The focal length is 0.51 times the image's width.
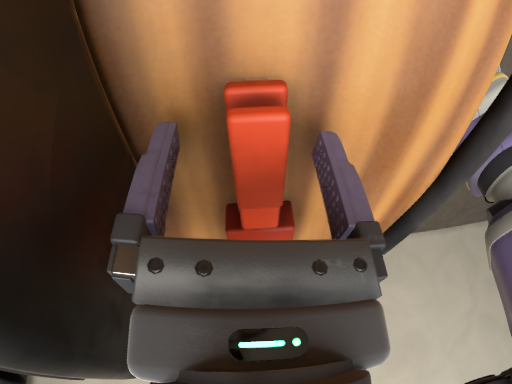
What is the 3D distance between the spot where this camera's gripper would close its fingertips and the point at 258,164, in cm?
1.7

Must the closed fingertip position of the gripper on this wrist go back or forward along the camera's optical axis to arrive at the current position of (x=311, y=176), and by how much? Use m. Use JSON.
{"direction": "forward", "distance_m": 0.050}

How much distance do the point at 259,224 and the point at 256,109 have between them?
95mm

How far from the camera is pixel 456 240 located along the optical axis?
6.365 ft

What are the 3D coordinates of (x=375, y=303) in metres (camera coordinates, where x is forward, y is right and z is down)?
(0.063, 0.033, 0.031)

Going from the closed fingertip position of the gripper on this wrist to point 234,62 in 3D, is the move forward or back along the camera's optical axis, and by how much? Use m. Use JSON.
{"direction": "back", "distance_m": 0.018}

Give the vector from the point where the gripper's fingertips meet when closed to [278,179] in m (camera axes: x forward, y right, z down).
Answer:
(0.001, 0.015, 0.021)

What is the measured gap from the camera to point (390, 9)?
0.086 metres

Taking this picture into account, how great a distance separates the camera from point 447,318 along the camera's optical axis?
60.20 inches

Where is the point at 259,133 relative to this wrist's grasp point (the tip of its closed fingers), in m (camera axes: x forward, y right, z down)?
(-0.023, 0.005, 0.003)

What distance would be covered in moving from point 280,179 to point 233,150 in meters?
0.030

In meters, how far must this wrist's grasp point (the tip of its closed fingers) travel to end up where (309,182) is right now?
0.072

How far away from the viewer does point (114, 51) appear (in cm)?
9.7

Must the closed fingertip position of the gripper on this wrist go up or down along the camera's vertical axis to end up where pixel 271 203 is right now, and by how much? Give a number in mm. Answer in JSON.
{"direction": "down", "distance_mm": 33}

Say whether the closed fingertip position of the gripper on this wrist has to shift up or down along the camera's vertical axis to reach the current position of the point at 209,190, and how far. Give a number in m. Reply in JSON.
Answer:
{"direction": "down", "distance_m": 0.026}

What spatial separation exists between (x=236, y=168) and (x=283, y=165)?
0.072ft

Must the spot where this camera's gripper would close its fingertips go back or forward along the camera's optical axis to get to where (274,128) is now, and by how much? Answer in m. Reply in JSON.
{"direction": "back", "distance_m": 0.025}

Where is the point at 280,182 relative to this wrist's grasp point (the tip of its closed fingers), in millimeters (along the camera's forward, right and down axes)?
(3, 16, 22)

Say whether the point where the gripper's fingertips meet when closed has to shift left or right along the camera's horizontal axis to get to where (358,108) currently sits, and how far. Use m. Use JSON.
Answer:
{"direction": "right", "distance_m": 0.060}

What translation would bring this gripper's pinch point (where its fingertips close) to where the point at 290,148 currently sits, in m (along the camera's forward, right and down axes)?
(0.028, 0.024, 0.001)
